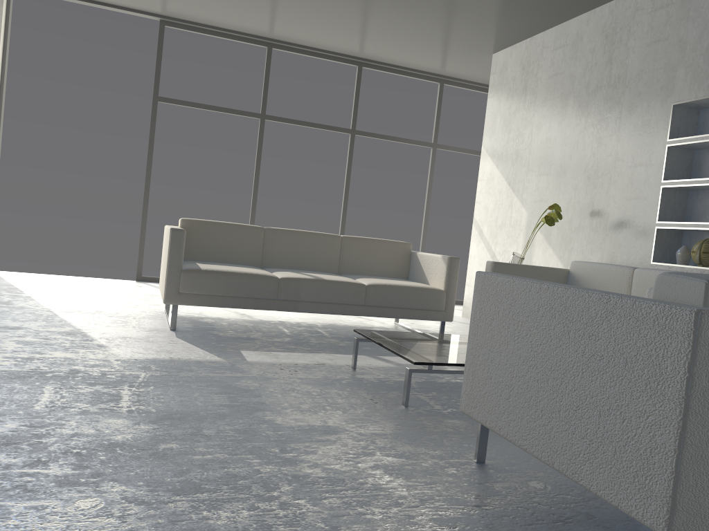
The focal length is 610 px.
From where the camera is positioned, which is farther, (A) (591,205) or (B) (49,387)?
(A) (591,205)

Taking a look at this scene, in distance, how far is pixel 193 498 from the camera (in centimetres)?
145

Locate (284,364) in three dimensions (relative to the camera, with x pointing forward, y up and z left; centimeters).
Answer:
(298, -48, 34)

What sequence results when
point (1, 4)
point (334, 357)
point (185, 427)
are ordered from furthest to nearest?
point (1, 4)
point (334, 357)
point (185, 427)

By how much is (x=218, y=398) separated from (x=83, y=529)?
3.40 feet

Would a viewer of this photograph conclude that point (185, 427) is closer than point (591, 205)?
Yes

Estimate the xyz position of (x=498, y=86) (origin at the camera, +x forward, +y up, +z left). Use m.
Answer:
(5.64, 1.65, -1.32)

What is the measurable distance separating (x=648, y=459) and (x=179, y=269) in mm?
2836

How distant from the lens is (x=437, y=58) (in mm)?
6097

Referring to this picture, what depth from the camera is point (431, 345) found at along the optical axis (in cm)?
286

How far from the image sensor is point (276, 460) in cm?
174

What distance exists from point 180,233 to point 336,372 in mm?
1282

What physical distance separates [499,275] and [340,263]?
277cm

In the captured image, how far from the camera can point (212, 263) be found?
3.94 meters

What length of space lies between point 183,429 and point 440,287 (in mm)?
2536

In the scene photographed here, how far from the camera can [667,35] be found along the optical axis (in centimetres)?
383

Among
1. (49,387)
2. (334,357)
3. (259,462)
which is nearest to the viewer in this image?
(259,462)

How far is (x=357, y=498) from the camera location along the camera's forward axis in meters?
1.55

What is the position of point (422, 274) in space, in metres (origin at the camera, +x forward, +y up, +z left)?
(4.45, -0.07, -0.49)

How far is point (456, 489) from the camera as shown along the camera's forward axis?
5.50 feet

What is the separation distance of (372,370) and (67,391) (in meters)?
1.42

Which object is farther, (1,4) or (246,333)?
(1,4)

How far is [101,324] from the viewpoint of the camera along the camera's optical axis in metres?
3.50
